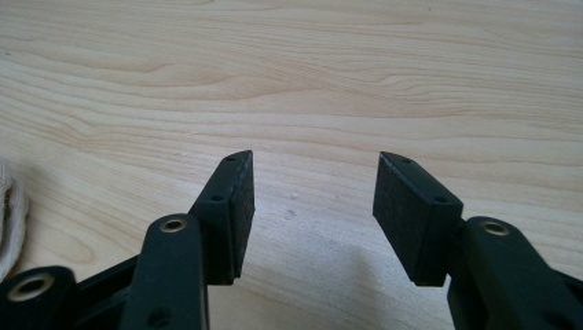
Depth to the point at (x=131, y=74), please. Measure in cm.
20.5 centimeters.
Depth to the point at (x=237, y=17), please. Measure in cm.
24.4 centimeters.
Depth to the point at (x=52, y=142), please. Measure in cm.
17.0 centimeters.
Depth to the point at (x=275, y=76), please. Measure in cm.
19.4 centimeters.
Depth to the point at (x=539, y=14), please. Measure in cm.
22.3 centimeters.
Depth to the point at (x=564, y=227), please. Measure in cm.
12.4 centimeters.
